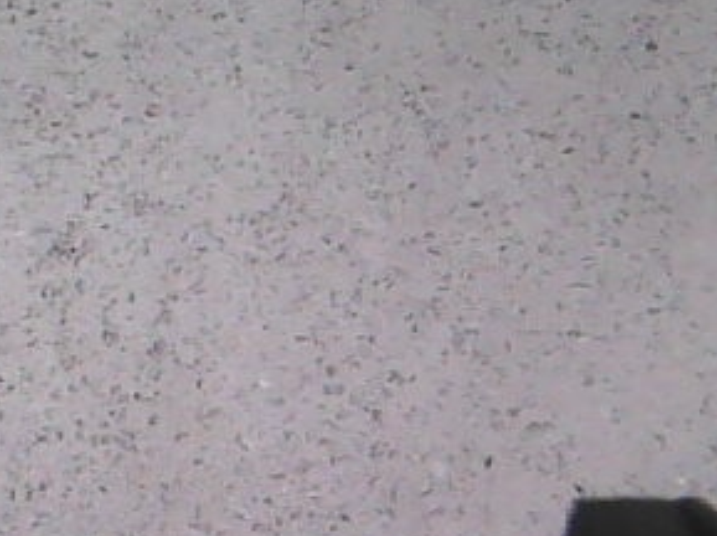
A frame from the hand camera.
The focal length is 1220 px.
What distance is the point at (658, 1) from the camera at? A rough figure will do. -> 36 cm
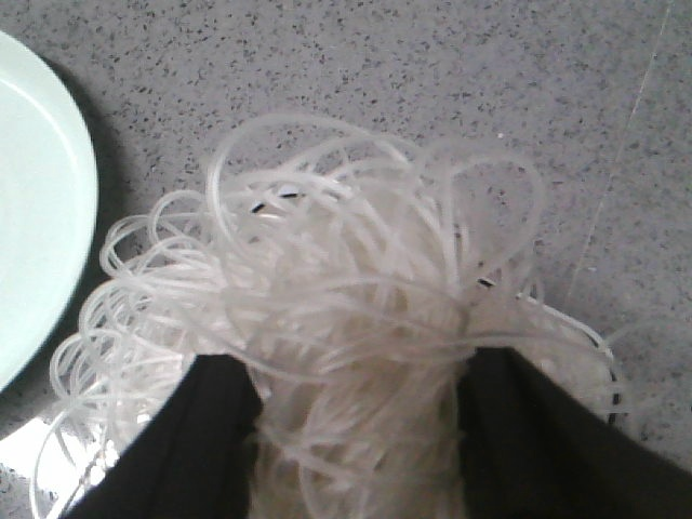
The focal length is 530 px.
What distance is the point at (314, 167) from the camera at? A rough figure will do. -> 21 cm
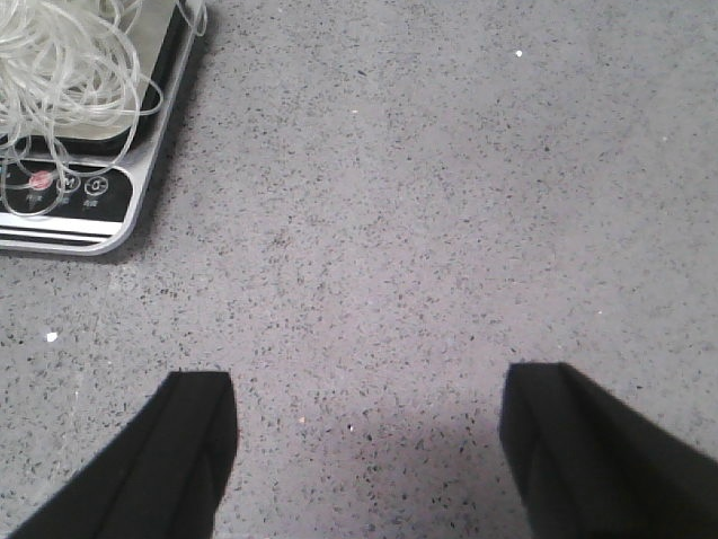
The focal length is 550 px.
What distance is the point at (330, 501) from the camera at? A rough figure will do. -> 24 cm
